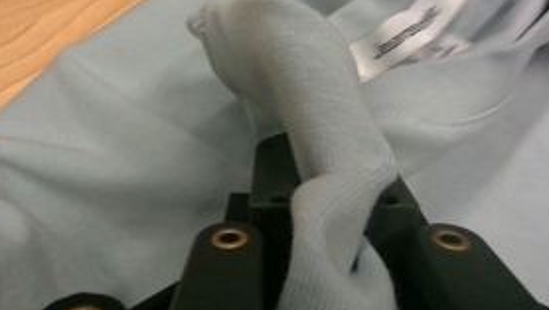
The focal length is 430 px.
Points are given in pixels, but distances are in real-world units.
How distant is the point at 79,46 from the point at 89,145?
0.05 meters

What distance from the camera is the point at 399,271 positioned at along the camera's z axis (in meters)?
0.08

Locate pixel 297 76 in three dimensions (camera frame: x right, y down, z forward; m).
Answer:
(0.004, -0.015, 0.082)

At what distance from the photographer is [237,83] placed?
10.4cm

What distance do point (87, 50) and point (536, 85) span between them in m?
0.19

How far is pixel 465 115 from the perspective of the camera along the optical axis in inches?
6.30

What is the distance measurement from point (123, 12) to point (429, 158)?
131mm

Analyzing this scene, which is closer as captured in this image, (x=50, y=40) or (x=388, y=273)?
(x=388, y=273)

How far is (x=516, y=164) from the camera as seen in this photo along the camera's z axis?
16.8 centimetres

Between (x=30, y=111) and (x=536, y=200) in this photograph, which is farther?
(x=536, y=200)

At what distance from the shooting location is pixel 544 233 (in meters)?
0.15

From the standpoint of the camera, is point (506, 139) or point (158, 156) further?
point (506, 139)

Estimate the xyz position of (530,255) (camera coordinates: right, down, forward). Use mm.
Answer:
(87, 34, 147)

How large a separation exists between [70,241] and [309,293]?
0.07 metres

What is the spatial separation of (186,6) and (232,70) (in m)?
0.09

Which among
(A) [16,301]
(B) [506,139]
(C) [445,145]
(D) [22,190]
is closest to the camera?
(A) [16,301]

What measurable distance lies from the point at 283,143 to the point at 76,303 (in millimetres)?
58

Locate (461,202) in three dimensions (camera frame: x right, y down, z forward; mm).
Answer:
(67, 17, 154)

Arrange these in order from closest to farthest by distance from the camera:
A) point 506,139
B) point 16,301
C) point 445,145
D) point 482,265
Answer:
point 482,265 → point 16,301 → point 445,145 → point 506,139

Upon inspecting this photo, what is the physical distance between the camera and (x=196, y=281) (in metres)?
0.06

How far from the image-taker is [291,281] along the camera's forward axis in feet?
0.22

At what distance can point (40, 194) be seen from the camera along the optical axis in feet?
0.37

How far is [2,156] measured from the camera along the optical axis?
0.11 meters
